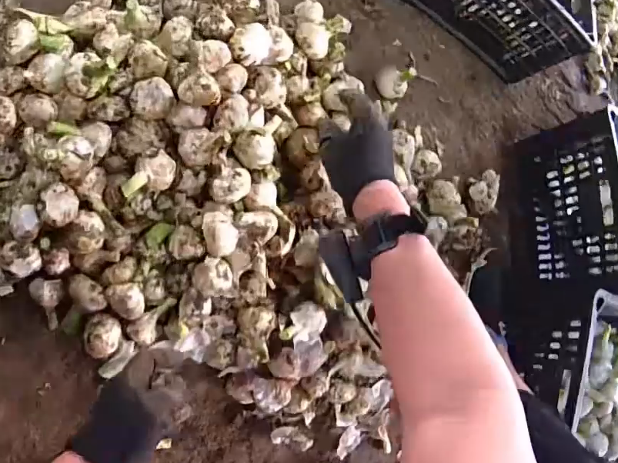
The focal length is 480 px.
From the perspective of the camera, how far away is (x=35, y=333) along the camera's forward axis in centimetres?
50.6

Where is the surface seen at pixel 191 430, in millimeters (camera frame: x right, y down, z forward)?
(-147, 264, 572)

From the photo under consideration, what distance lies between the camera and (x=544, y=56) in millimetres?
792

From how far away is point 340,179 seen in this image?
464 mm

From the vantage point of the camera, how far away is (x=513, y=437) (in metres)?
0.270

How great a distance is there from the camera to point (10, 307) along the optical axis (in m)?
0.492

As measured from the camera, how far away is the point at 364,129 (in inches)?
17.93

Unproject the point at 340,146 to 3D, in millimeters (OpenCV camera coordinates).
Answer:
(32, -83, 464)

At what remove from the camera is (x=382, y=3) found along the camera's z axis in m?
0.749

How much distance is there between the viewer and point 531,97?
89.1cm

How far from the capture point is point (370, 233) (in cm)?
41.2
